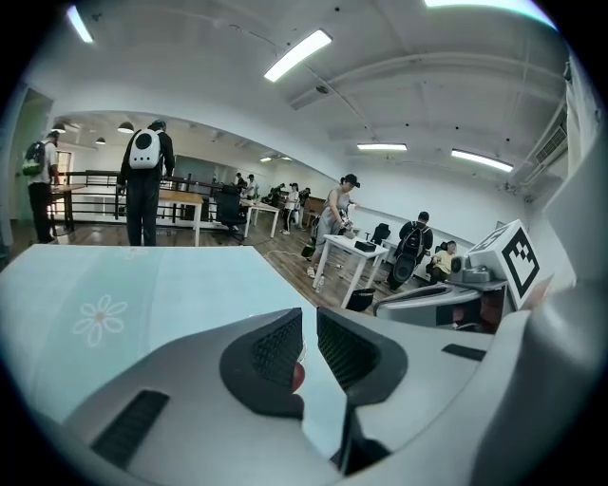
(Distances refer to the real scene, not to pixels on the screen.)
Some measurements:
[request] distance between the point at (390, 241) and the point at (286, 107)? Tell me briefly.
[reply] roughly 4.73 m
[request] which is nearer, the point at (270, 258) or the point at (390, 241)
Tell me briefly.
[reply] the point at (270, 258)
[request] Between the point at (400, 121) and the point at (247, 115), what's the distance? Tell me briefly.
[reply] Straight line: 3.31 m.
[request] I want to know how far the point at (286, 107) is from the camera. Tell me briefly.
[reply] About 2.81 m.
